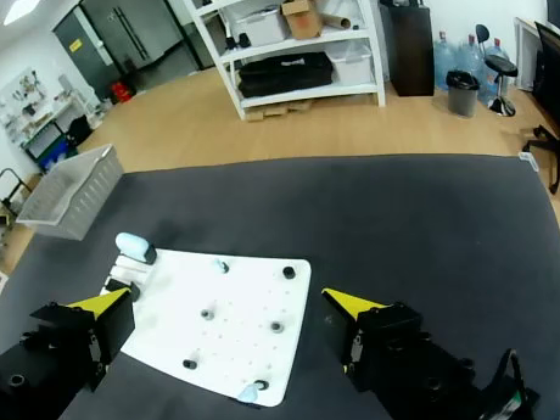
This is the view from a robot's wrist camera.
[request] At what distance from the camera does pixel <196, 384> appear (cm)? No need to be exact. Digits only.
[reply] 21
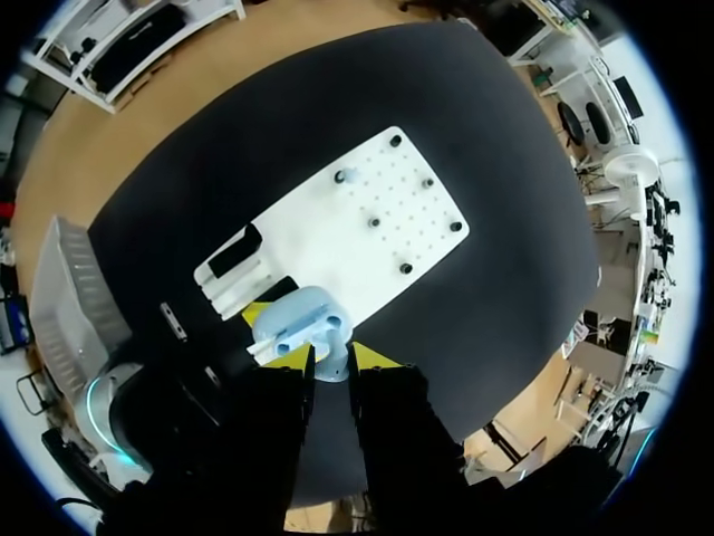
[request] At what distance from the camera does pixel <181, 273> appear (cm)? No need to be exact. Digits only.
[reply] 24
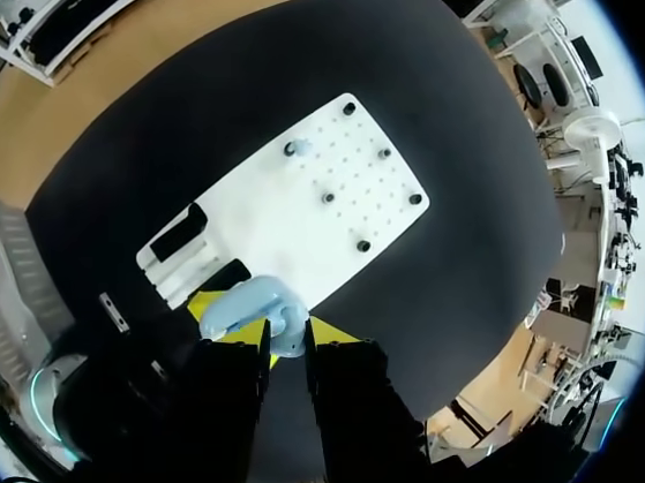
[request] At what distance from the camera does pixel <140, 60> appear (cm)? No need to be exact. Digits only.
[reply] 19
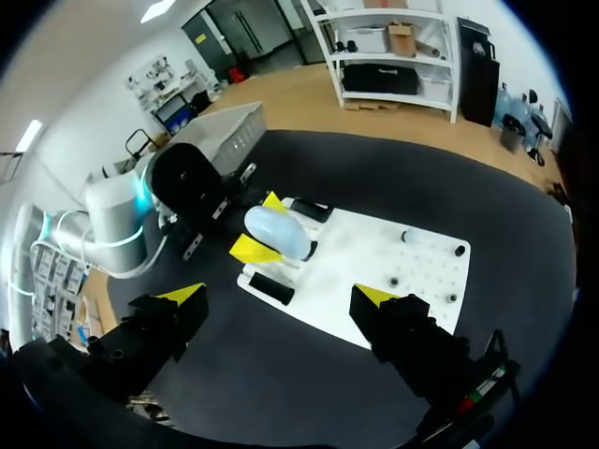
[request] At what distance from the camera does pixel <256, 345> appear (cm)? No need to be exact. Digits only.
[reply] 22
